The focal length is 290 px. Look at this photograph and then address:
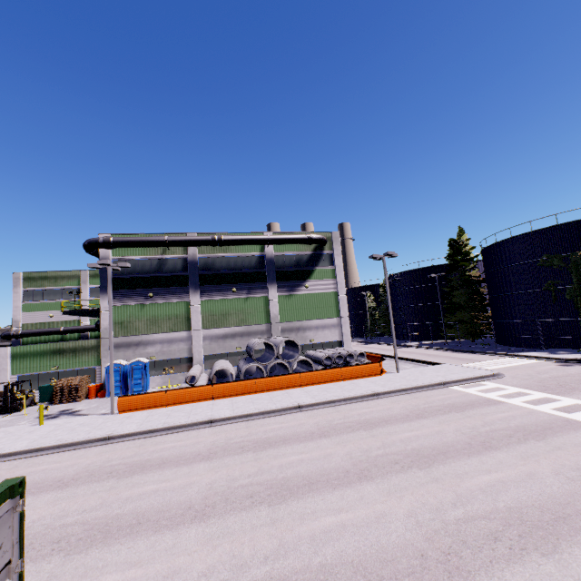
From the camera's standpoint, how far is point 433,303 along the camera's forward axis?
156 feet

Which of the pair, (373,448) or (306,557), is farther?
(373,448)

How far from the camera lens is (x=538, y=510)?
7.14 metres

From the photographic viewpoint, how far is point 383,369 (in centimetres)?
2545

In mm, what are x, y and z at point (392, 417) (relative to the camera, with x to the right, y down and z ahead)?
(5092, 6314, 14484)

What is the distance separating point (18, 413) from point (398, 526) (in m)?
27.9

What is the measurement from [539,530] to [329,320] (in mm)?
26217

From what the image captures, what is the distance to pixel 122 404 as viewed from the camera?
61.6 ft

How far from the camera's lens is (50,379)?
24859 mm

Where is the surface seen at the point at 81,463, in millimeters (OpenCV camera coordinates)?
(-8858, 7320, 12297)

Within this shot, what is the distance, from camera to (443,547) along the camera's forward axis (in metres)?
6.28

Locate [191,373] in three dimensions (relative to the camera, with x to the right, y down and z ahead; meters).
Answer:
(-7.92, 6.62, 23.16)

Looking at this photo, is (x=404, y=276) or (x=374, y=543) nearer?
(x=374, y=543)

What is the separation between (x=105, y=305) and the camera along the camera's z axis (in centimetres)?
2734

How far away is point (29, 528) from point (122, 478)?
2718mm

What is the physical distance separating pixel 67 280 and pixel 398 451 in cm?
4725

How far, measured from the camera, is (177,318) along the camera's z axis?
2889 cm

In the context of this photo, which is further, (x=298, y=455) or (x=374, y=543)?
(x=298, y=455)

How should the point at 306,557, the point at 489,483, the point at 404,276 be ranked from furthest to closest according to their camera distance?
the point at 404,276, the point at 489,483, the point at 306,557

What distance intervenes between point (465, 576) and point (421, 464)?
437 cm

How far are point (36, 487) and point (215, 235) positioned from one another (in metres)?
22.8

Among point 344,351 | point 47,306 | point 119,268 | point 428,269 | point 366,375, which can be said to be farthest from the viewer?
point 428,269

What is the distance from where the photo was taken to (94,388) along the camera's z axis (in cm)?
2528
